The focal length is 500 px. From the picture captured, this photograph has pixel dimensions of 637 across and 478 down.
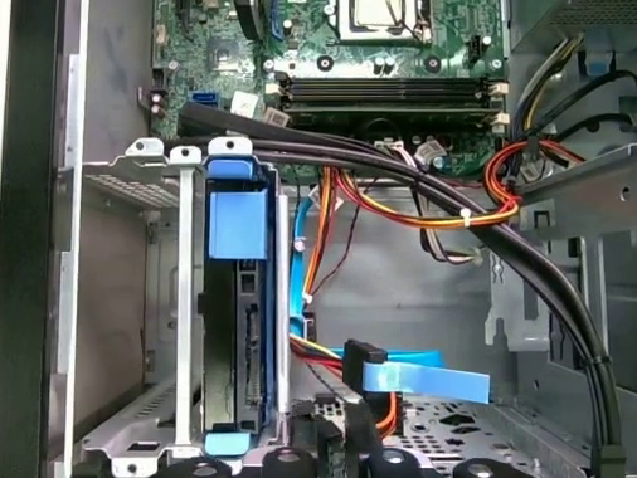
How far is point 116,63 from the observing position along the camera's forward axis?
0.921 feet

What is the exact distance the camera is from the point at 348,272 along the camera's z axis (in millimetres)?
350

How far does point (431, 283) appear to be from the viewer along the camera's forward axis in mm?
350

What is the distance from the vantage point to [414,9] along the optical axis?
341mm

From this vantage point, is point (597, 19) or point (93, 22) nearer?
point (93, 22)

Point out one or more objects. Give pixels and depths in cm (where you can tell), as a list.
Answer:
- disk (241, 297): 19.6 cm
- flat blue cable plug (417, 376)

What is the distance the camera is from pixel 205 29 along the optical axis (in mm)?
341

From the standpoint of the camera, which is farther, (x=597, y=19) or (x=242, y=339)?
(x=597, y=19)

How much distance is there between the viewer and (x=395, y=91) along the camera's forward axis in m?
0.335

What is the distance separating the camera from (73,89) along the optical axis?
18.5 centimetres

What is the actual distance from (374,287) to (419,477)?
0.247 meters

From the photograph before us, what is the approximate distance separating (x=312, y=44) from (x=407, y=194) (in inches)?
4.85

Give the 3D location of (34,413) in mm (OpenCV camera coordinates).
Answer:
(-99, 61, 170)

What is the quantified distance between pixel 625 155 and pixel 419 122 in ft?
0.439

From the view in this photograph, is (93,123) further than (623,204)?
Yes

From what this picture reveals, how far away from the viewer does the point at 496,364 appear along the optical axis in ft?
1.139

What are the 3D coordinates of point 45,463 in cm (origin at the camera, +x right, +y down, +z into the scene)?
(-9.6, 7.9, 17.3)

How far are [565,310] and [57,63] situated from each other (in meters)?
0.235
